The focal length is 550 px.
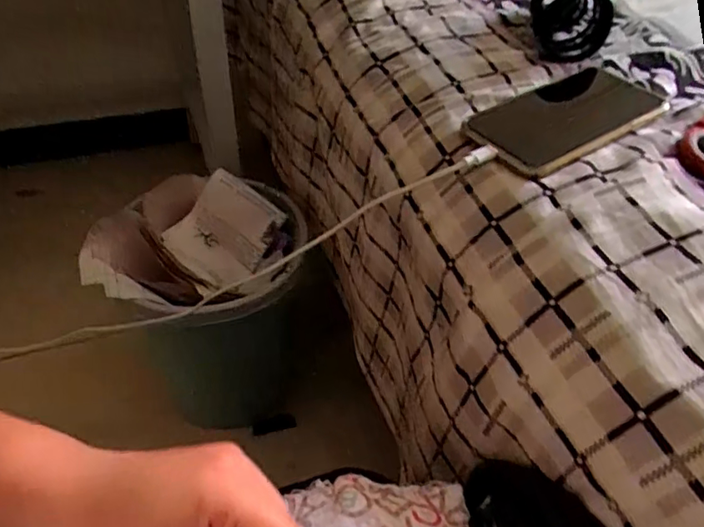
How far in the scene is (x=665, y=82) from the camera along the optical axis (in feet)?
1.416

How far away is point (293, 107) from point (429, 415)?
38.2 cm

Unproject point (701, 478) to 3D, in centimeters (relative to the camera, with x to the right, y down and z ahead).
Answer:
(14.7, 9.1, 23.2)

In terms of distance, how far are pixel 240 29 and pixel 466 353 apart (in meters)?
0.675

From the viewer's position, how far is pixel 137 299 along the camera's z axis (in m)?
0.567

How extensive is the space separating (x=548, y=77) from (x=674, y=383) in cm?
26.4

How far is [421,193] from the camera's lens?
0.384m

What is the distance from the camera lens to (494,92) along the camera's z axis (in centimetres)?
41.3

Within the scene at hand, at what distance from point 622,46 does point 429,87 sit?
7.28 inches

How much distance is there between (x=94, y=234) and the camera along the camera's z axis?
0.587 m

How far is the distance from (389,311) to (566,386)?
22.3cm

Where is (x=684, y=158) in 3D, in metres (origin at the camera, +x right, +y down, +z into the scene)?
(0.217, -0.068, 0.359)

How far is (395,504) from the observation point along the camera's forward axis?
29.8 centimetres

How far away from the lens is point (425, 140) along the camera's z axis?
402mm

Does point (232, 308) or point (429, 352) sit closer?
point (429, 352)

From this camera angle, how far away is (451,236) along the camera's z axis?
14.09 inches

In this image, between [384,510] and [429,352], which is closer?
[384,510]

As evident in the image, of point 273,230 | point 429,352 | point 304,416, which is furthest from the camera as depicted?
point 304,416

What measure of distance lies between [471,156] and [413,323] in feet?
0.465

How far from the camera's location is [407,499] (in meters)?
0.306

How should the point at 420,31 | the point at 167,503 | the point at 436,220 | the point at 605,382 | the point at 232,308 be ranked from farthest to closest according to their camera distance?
the point at 232,308 > the point at 420,31 > the point at 436,220 > the point at 605,382 > the point at 167,503

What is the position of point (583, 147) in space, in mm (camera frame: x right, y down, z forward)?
(153, -77, 362)

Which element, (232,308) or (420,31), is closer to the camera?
(420,31)
